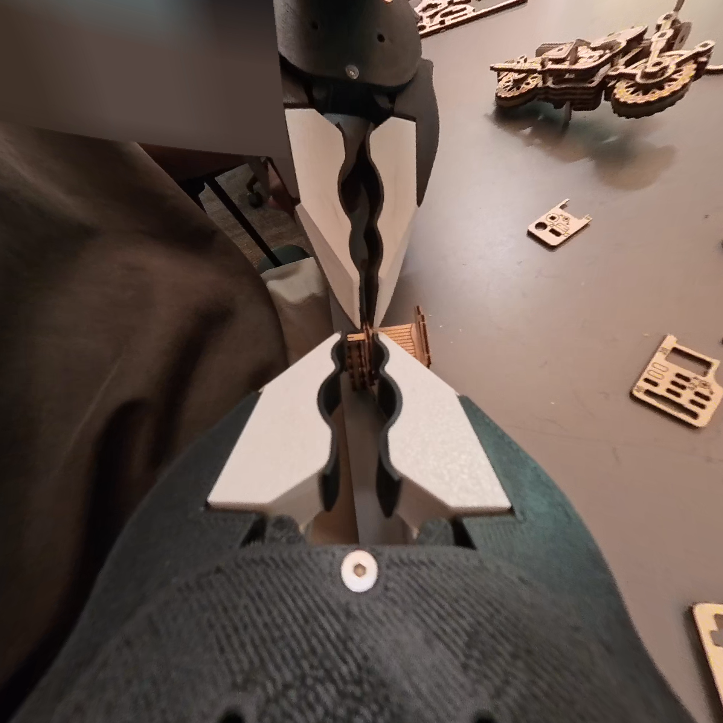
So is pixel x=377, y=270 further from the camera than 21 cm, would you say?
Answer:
nope
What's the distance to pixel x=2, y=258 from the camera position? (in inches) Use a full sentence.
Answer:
Seen from the camera, pixel x=2, y=258 lies at a depth of 5.2 in.
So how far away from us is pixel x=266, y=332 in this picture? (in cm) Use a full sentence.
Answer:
In this image, the depth of pixel x=266, y=332 is roughly 24.4 cm.
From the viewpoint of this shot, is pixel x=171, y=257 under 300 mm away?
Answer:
yep
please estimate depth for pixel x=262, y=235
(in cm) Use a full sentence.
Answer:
Pixel x=262, y=235 appears at a camera distance of 134.1 cm.
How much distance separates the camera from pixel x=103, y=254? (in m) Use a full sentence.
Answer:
The estimated depth of pixel x=103, y=254 from the camera is 0.175 m.
